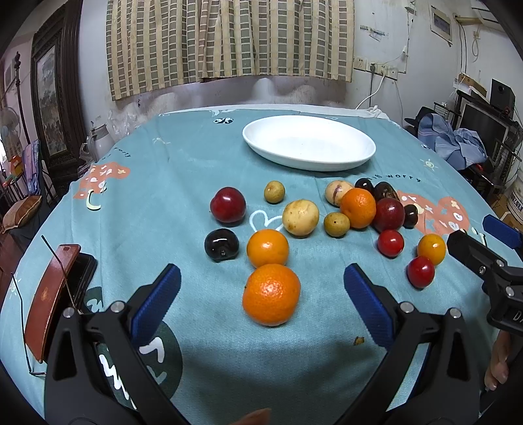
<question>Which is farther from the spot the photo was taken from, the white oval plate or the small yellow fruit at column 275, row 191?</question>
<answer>The white oval plate is the more distant one.</answer>
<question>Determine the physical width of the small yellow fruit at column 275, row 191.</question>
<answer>2.5 cm, roughly.</answer>
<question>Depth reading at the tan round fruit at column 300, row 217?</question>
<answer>Looks like 19.2 cm.</answer>
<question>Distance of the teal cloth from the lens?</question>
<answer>I'd say 10.6 cm.</answer>
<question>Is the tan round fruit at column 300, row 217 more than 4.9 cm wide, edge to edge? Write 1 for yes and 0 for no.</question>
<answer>0</answer>
